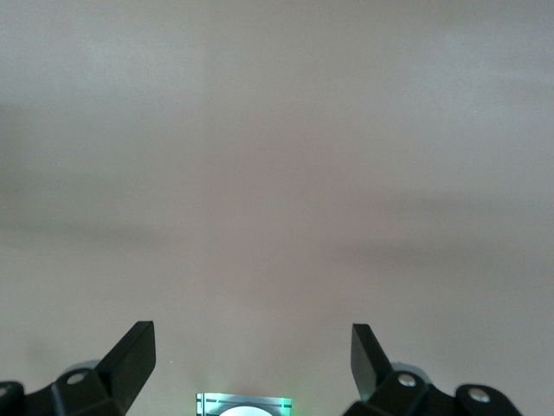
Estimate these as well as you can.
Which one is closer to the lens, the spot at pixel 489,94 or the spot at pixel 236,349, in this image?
That would be the spot at pixel 489,94.
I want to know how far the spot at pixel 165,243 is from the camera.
The depth is 59.2 cm.
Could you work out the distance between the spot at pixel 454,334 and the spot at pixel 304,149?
About 45.0 cm apart.
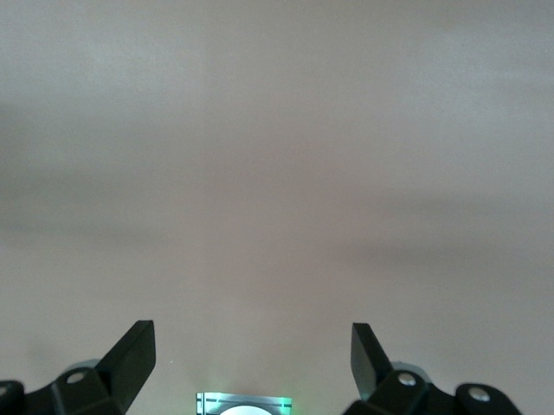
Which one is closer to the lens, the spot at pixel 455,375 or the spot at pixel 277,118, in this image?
That would be the spot at pixel 277,118.
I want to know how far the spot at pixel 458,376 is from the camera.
The depth is 65.0 cm.
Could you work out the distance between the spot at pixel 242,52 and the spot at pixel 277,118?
About 11.2 cm apart.
